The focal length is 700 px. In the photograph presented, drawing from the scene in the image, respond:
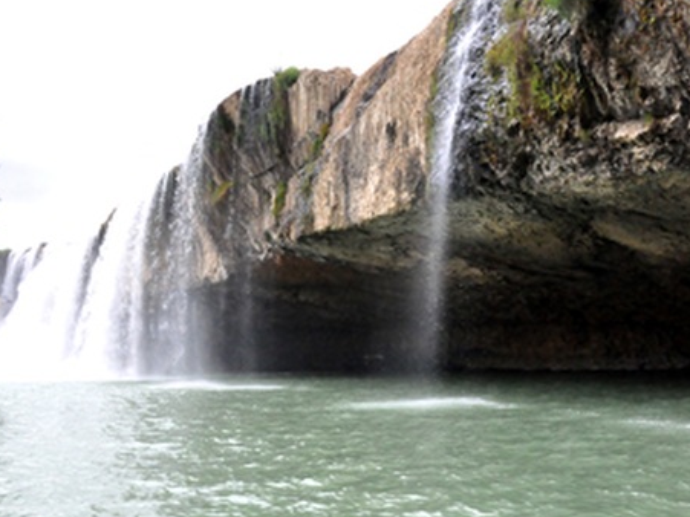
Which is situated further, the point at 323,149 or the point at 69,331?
the point at 69,331

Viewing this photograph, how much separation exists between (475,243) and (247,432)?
24.5 feet

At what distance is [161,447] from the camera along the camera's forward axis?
6.50m

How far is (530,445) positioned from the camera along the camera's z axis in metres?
6.16

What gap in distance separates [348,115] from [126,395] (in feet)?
22.9

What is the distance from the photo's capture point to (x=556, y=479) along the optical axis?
4.70m

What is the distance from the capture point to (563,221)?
38.5ft

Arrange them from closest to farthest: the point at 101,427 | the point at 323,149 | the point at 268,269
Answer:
the point at 101,427
the point at 323,149
the point at 268,269

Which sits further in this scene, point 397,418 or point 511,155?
point 511,155

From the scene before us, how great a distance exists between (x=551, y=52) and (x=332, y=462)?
6.56 metres

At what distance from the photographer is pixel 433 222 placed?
42.3 feet

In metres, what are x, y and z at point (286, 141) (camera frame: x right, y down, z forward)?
(-1.37, -2.79, 16.88)

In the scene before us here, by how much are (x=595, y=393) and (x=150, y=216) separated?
1618 cm

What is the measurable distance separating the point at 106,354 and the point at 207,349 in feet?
11.0

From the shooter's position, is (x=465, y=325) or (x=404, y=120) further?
(x=465, y=325)

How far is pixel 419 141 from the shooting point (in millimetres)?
11980

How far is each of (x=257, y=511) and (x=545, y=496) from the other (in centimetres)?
174

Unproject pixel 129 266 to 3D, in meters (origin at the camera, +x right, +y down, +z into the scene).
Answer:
(-7.22, 0.29, 23.98)

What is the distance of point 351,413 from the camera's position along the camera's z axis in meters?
9.09

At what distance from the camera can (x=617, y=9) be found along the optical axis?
8.42 meters

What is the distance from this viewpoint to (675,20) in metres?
7.80

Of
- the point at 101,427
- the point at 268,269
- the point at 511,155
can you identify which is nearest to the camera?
the point at 101,427

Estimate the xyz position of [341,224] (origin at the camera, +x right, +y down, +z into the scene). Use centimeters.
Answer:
(-5, -69, 1417)
